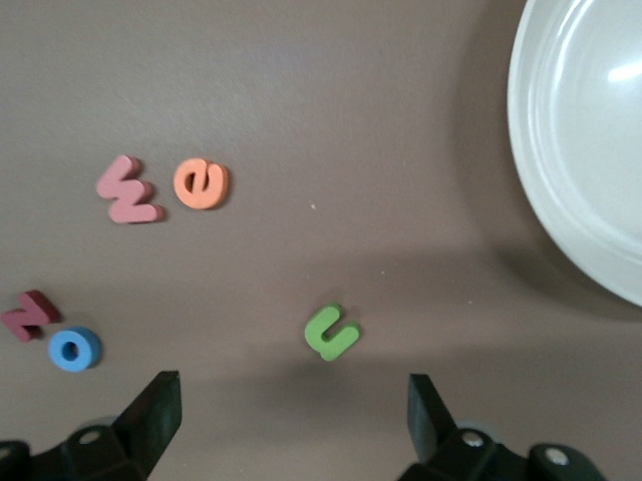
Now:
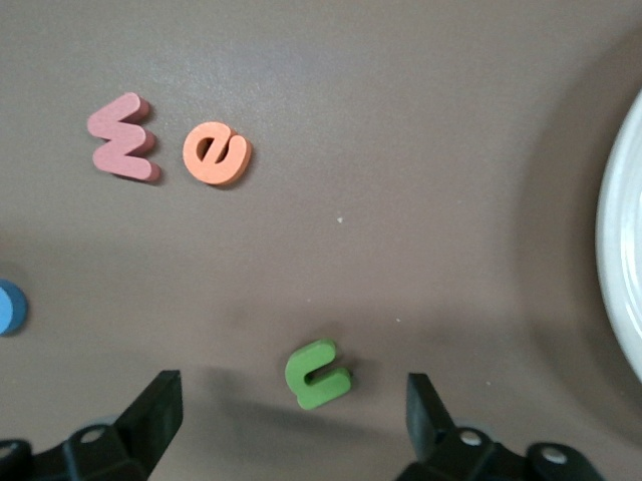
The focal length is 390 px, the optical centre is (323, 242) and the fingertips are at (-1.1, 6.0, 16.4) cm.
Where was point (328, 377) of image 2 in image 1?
[340, 331]
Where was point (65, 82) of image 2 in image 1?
[70, 162]
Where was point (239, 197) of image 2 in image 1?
[229, 212]
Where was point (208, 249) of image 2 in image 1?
[218, 259]
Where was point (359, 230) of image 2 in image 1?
[331, 210]
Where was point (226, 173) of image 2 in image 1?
[213, 197]
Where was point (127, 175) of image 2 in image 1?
[139, 221]
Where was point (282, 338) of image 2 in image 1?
[296, 311]
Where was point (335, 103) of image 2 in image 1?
[281, 113]
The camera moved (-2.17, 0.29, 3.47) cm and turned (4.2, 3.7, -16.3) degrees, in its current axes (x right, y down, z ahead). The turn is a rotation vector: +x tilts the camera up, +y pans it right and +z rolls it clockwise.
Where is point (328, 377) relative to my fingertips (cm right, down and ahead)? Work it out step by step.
In image 1: (340, 331)
Lens distortion: small
With the camera's turn undone = (340, 331) rotated by (-4.2, -3.7, 16.3) degrees = (285, 359)
Shift in x = 285 - 328 = -43 px
Pixels from centre = 285 - 323 = -38 px
Depth = (focal length * move right - pixels from centre * move ahead) / shift = (390 * (-2.17) - (-38) * 3.47) / (-43) = (-846.3 - (-131.86)) / (-43) = -714.44 / (-43) = 16.6 cm
Right of the camera = (x - centre x) * depth / focal length = (328 - 323) * 16.6 / 390 = 0.2 cm
Down from the camera = (y - centre y) * depth / focal length = (377 - 242) * 16.6 / 390 = 5.7 cm
From the fingertips = (right, down, depth) - fingertips = (0.2, 5.7, 16.6) - (-1.1, 6.0, 16.4) = (1.3, -0.3, 0.2) cm
Between the fingers? yes
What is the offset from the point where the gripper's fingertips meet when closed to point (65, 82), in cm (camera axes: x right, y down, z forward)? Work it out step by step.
In image 1: (70, 162)
Lens distortion: small
With the camera's turn undone = (70, 162) rotated by (-4.2, -3.7, 16.3) degrees = (68, 116)
Shift in y = 116 - 82 = 34 px
Pixels from centre = 116 - 242 = -126 px
Depth = (focal length * move down - pixels from centre * move ahead) / shift = (390 * 0.29 - (-126) * 3.47) / 34 = (113.1 - (-437.22)) / 34 = 550.32 / 34 = 16.2 cm
Right of the camera: about -10.9 cm
Down from the camera: about -6.7 cm
From the fingertips = (right, down, depth) - fingertips = (-10.9, -6.7, 16.2) - (-1.1, 6.0, 16.4) = (-9.8, -12.7, -0.2) cm
Between the fingers? no
